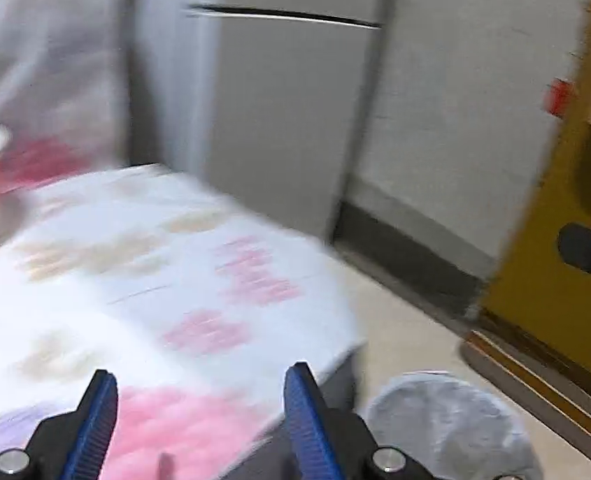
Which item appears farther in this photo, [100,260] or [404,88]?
[404,88]

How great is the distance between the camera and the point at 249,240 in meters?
0.318

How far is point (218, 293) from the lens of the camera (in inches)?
10.46

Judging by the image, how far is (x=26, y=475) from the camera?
0.186 feet

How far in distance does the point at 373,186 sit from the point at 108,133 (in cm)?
78.5

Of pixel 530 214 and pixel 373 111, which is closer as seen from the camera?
pixel 530 214

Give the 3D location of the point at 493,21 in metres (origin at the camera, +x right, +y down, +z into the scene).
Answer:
(0.451, -0.468, 0.778)

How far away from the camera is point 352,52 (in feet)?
2.604

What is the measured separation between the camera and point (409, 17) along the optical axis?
87.7cm

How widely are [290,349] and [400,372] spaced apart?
722mm

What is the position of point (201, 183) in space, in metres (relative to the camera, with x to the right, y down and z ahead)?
(-0.132, -0.081, 0.600)

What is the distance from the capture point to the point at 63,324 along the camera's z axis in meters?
0.222

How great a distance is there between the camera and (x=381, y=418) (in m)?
0.484

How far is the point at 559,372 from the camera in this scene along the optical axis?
0.941 metres

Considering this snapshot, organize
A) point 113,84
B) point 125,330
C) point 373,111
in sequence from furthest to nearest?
point 373,111, point 113,84, point 125,330

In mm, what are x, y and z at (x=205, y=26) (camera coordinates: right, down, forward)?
(-100, -270, 486)

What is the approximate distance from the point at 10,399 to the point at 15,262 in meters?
0.128

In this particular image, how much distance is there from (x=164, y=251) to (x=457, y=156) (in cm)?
83.7

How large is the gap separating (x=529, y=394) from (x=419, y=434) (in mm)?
559

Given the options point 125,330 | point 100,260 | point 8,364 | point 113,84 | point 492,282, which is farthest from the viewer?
point 492,282

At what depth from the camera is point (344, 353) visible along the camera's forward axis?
0.796 ft

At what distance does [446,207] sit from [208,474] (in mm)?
957

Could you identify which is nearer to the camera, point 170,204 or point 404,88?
point 170,204
